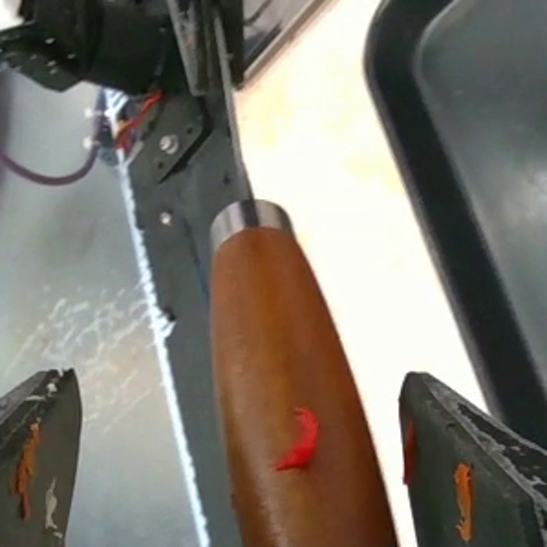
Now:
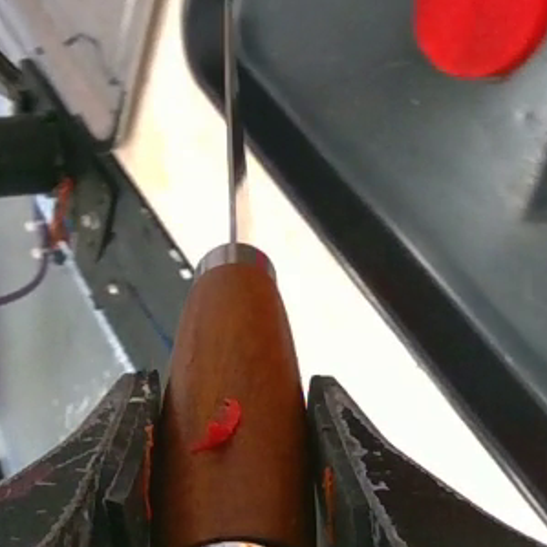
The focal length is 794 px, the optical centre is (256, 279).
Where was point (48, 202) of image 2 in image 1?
[119, 98]
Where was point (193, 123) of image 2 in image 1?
[334, 106]
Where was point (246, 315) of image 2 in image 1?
moved
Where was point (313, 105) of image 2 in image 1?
[481, 160]
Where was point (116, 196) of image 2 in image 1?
[207, 132]
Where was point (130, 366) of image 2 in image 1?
[153, 299]
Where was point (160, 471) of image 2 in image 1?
on the gripper
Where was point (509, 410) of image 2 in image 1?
out of view
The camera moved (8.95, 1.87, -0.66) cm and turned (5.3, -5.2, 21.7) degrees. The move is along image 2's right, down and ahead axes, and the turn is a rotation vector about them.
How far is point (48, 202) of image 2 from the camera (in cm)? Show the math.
In image 1: (119, 98)
Lens distortion: small
With the camera's turn undone = (119, 98) rotated by (-5.3, 5.2, -21.7) degrees = (150, 222)
Disparity in x = 150 - 48 = 102 px
Pixels from centre = 150 - 256 = -106 px
Depth = (focal length * move right - pixels from centre * move ahead) / disparity = (794 * 8.95 - (-106) * (-0.66)) / 102 = (7106.3 - 69.96) / 102 = 7036.34 / 102 = 69.0 cm
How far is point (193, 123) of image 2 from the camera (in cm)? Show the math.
In image 1: (334, 106)
Lens distortion: small
With the camera's turn undone = (334, 106) rotated by (-5.3, 5.2, -21.7) degrees = (348, 149)
Disparity in x = 348 - 193 = 155 px
Pixels from centre = 348 - 256 = 92 px
Depth = (focal length * move right - pixels from centre * move ahead) / disparity = (794 * 8.95 - 92 * (-0.66)) / 155 = (7106.3 - (-60.72)) / 155 = 7167.02 / 155 = 46.2 cm
